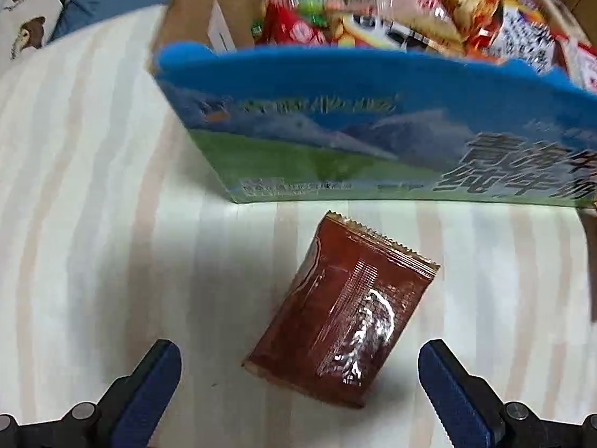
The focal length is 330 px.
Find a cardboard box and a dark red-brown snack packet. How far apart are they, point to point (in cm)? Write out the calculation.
Cardboard box: pixel (403, 117), depth ≈ 9.8 cm
Dark red-brown snack packet: pixel (345, 315), depth ≈ 15.5 cm
Gap across the image ≈ 7.6 cm
Depth gap = 15.5 − 9.8 = 5.7 cm
Total distance = √(gap across the image² + depth gap²) = √(7.6² + 5.7²) = 9.5 cm
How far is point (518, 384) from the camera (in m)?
0.146
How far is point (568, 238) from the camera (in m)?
0.157
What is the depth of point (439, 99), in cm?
8.6
